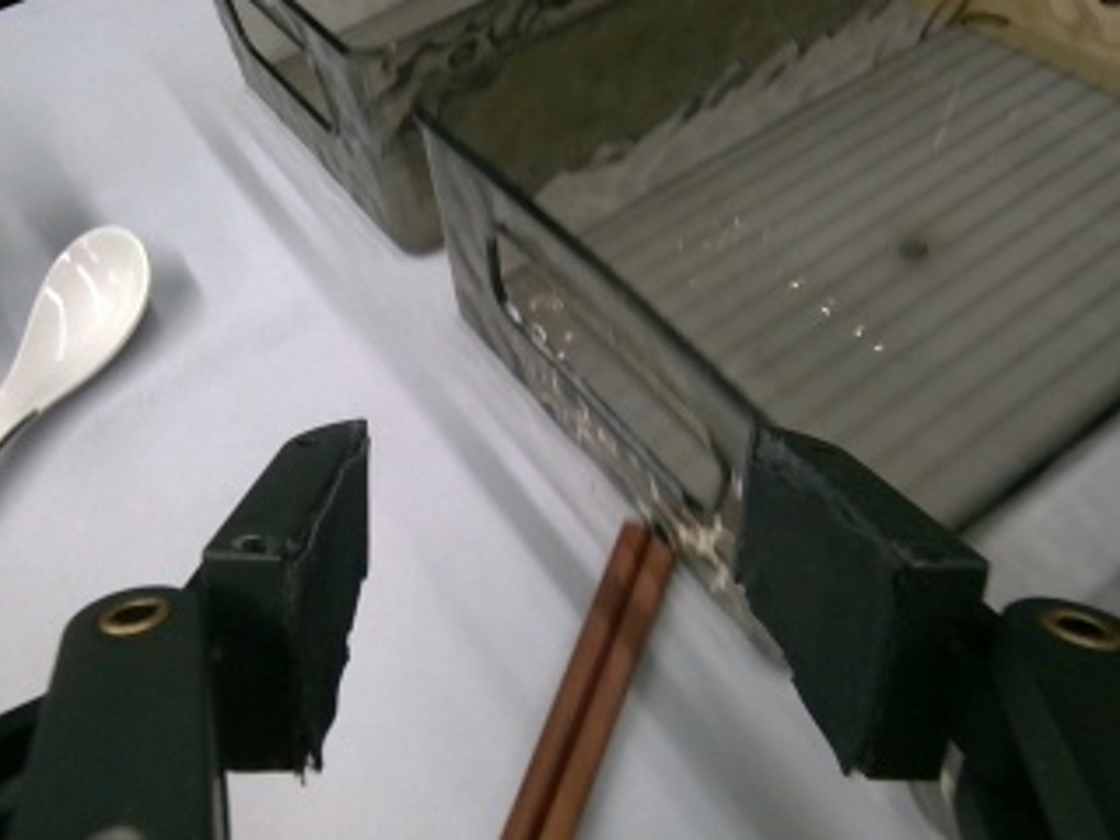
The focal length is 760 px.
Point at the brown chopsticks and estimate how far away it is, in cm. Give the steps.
Pixel: (596, 684)
Endpoints: (565, 678), (624, 700)
Size in pixels = sqrt((624 - 565)**2 + (700 - 678)**2) = 63 px
True size ~ 1.4 cm
Distance = focal length * true size / size in pixels = 760 * 1.4 / 63 = 16.9 cm
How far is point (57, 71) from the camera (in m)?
0.364
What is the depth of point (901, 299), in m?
0.231
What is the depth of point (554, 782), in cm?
16.4
